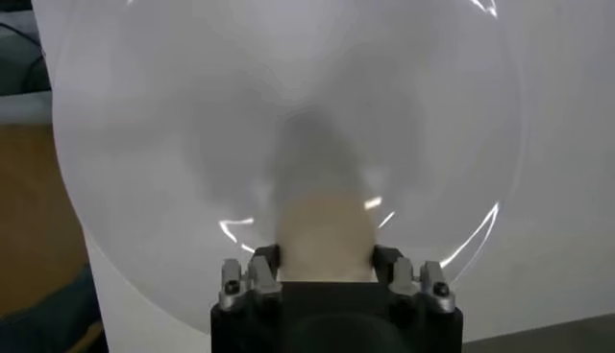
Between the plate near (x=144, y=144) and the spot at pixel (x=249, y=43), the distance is 10.4 cm.
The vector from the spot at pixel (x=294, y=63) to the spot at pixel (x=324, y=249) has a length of 13.5 cm.
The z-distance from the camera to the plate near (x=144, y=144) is 22.7 cm.
